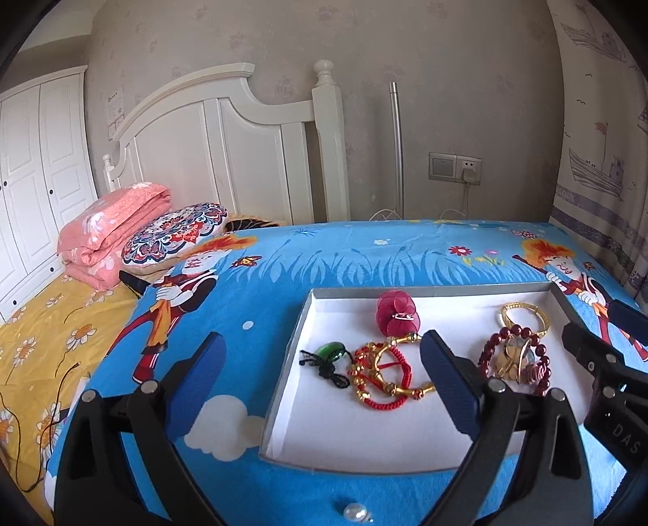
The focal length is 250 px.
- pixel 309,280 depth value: 12.7 in
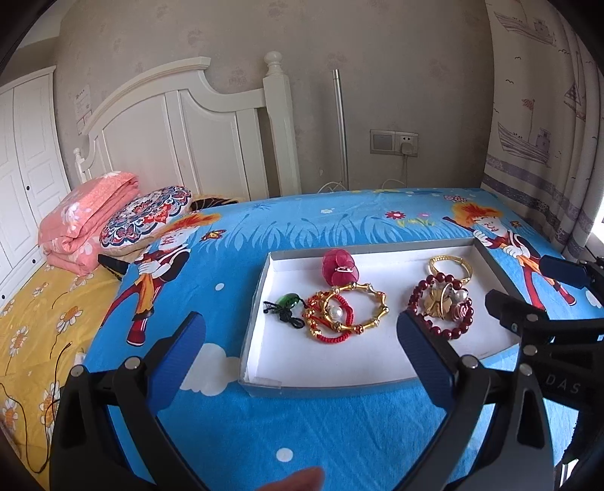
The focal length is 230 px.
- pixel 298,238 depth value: 14.6 in
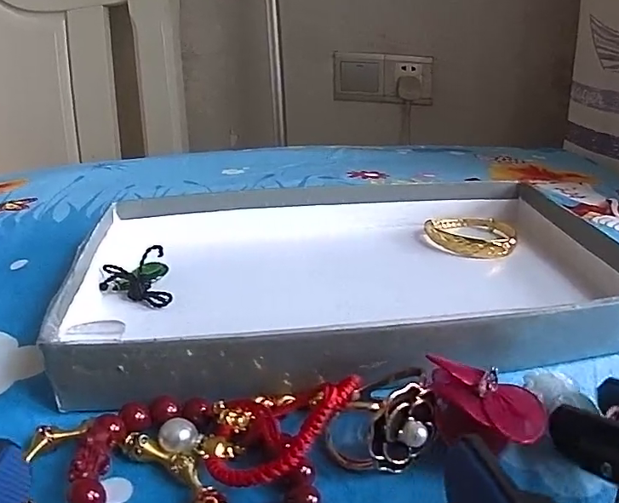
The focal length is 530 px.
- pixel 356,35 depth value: 34.3 in
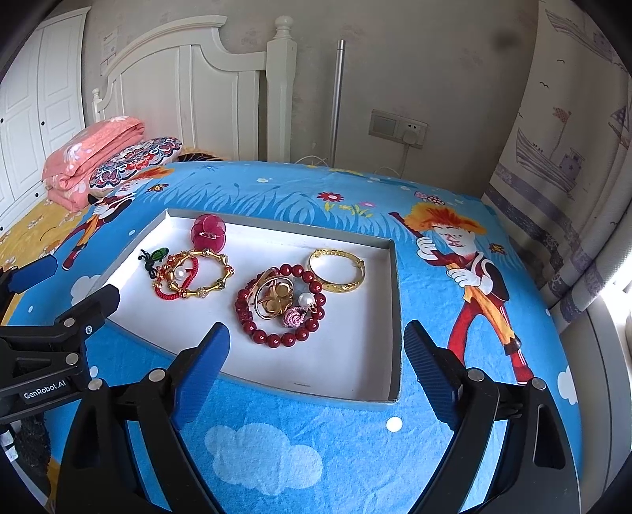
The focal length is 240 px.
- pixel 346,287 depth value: 9.2 in
